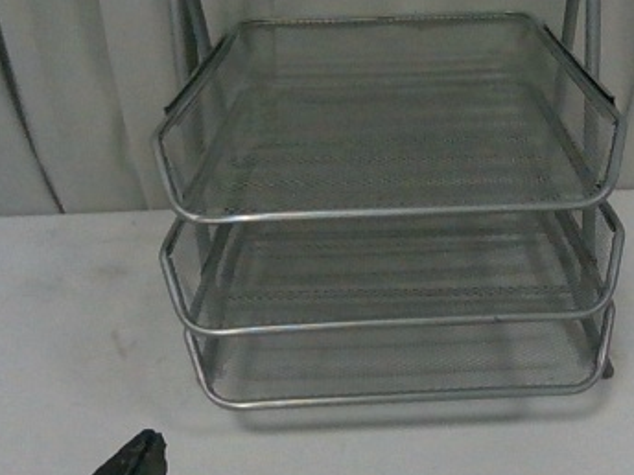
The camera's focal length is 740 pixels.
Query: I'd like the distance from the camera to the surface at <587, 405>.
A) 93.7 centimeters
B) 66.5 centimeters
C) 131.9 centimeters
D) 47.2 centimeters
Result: D
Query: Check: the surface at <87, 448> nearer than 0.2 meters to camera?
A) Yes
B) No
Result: B
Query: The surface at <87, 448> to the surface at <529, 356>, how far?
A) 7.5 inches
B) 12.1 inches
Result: B
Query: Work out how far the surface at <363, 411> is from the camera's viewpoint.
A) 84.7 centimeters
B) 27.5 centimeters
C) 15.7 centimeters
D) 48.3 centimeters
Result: D
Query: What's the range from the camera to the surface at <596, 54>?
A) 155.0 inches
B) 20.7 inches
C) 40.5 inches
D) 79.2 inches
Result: B
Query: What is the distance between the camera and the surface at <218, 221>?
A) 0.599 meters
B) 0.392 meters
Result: B
